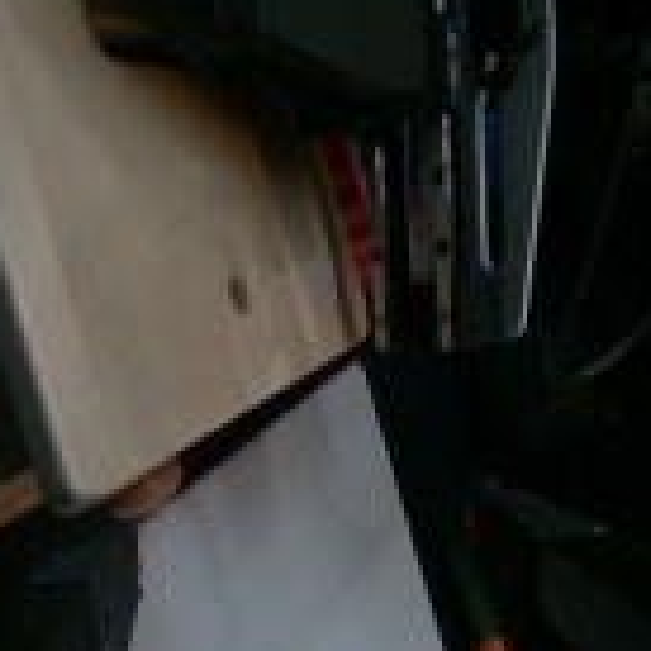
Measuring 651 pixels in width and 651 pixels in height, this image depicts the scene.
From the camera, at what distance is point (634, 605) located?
3.66 inches

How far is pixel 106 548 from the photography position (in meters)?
0.123

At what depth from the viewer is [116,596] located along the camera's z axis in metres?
0.126

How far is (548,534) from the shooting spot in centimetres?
11.8
